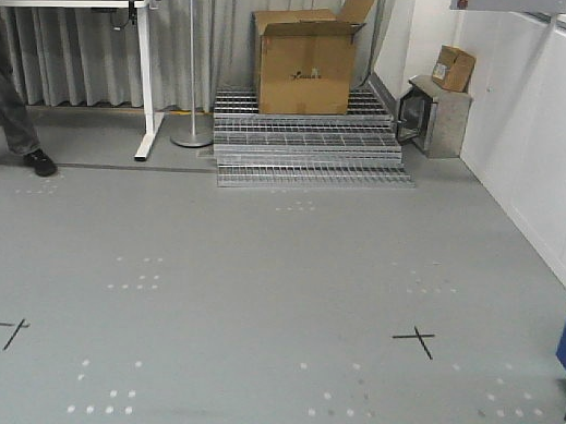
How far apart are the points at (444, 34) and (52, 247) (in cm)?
253.9
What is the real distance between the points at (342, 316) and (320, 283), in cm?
21.6
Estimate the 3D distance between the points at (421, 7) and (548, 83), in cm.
122.7
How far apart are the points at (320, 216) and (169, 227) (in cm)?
66.9
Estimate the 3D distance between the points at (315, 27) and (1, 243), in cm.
181.5
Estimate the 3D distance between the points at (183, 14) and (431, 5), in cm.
145.3
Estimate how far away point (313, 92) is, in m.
2.908
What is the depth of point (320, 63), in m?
2.806
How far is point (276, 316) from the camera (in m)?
1.864
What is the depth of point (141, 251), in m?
2.229
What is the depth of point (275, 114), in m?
2.884
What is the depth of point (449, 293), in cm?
198.6
